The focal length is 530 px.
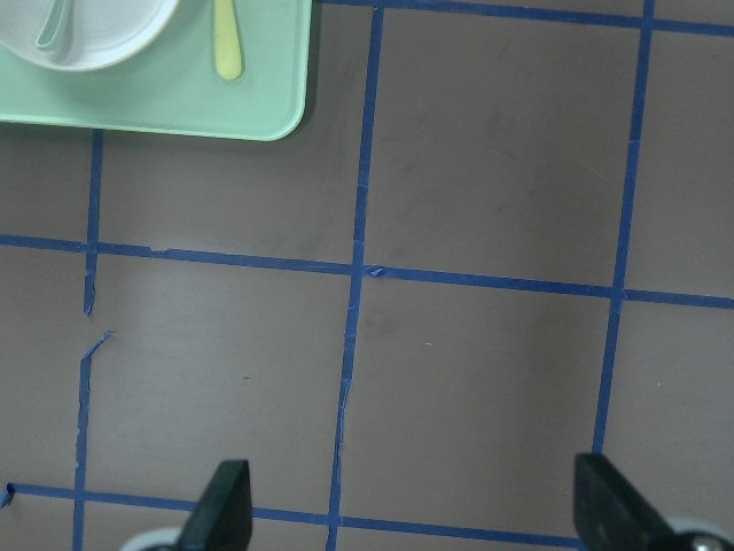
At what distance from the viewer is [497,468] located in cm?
49.2

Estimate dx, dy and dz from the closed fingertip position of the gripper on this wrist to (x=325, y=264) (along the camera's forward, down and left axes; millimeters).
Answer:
(321, -69, 51)

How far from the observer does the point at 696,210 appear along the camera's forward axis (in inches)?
18.53

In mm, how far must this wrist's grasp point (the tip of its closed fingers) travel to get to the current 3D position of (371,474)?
358

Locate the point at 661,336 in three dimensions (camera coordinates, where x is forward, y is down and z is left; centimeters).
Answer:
(48.0, 5.4, -26.4)

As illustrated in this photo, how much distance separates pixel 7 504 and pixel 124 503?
0.374 ft

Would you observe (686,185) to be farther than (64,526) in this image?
No

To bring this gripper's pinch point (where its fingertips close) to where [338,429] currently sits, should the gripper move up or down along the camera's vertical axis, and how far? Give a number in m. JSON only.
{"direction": "down", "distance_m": 0.083}

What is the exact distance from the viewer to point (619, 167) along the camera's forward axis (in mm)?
469

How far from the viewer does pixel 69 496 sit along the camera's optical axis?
502 millimetres

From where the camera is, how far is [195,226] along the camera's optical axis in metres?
0.481

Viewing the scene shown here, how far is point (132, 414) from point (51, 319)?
11.6 centimetres

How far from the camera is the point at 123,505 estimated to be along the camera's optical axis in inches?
19.79

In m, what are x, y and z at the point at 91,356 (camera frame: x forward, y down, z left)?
(0.492, 0.073, 0.257)

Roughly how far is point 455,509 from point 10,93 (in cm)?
55.4

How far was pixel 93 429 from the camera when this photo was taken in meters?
0.497

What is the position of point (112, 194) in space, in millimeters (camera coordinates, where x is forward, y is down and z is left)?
(480, -75, 231)

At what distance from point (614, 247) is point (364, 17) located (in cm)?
29.9

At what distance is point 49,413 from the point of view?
497 millimetres

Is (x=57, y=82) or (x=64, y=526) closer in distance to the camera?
(x=57, y=82)

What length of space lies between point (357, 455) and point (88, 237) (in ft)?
1.039

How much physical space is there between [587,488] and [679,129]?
0.434 meters

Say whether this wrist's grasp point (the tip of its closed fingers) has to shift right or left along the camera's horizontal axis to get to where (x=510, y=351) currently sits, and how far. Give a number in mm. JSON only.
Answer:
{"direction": "right", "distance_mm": 117}

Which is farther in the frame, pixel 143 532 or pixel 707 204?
pixel 143 532

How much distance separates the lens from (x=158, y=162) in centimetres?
47.7
